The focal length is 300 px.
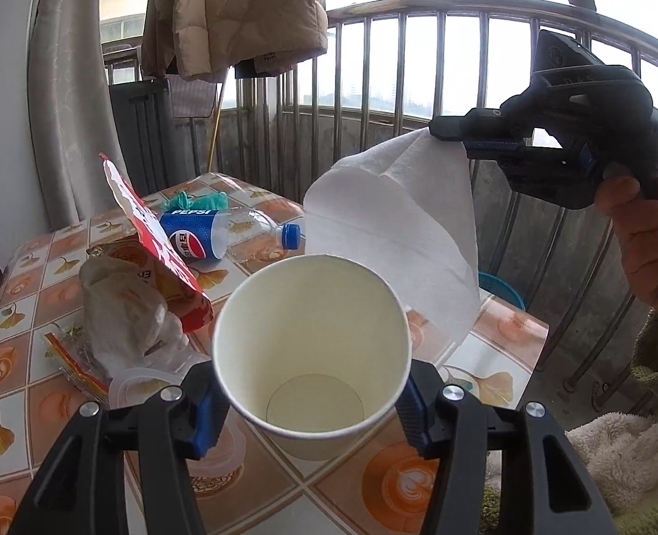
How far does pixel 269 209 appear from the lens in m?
0.491

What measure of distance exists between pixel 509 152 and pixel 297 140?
135.1 cm

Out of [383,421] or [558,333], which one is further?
[558,333]

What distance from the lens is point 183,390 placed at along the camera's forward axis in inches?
2.95

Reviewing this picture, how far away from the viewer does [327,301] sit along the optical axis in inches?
4.96

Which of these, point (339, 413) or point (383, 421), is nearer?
point (339, 413)

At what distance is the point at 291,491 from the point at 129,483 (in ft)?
0.367

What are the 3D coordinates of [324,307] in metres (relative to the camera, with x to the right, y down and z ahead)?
(-0.002, 0.017, 0.128)

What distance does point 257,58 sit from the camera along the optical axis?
34.91 inches

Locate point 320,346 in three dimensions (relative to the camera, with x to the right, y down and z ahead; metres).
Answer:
(-0.004, 0.039, 0.143)

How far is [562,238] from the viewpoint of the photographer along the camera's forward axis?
713mm

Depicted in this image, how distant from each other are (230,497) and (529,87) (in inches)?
11.44

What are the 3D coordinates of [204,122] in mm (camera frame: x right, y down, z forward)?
(-720, -852, 1471)

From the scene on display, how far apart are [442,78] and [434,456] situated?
3.108ft

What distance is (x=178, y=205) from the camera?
0.407 metres

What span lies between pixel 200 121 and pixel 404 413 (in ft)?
5.909

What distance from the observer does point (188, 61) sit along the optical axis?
2.245ft

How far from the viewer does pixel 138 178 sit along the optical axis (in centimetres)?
87.5

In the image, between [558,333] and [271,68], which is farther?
[271,68]

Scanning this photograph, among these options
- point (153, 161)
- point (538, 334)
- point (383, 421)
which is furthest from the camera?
point (153, 161)

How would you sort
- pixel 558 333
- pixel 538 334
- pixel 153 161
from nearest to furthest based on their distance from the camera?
pixel 538 334 → pixel 558 333 → pixel 153 161

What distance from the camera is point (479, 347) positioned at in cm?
23.9
